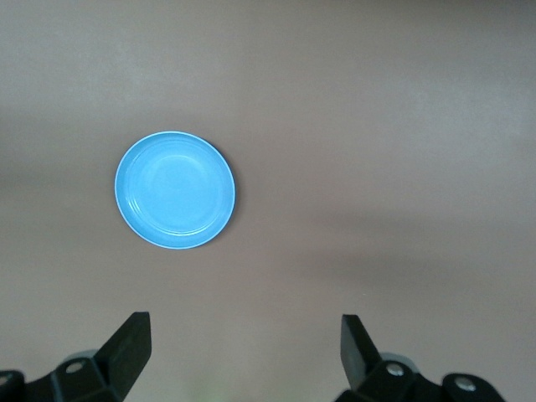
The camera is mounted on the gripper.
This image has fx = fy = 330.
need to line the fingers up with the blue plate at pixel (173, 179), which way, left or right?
left

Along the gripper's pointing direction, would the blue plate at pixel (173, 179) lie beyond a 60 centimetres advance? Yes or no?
no

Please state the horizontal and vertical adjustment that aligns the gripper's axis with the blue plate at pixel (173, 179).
14.9 centimetres left, 5.3 centimetres up

